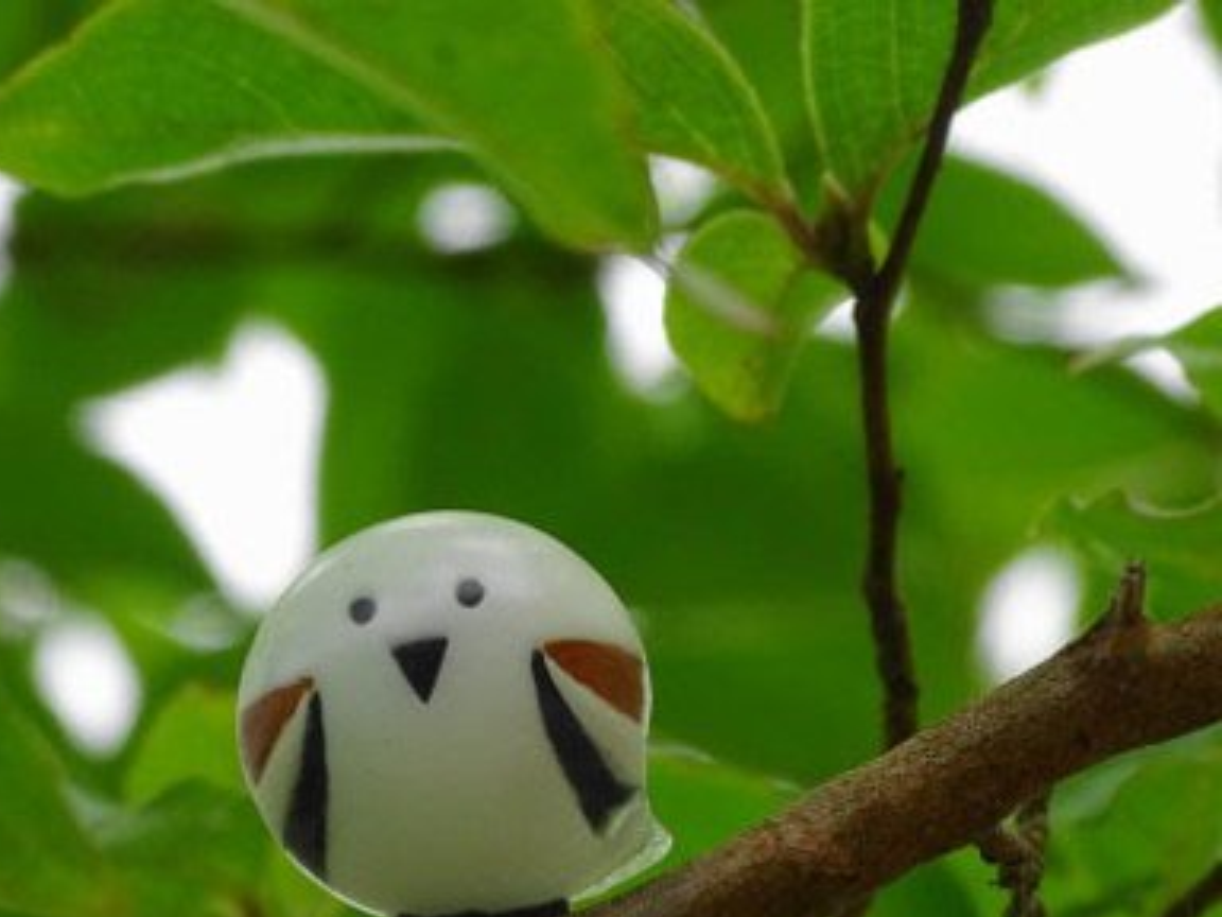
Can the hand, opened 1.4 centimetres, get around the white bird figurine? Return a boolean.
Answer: false
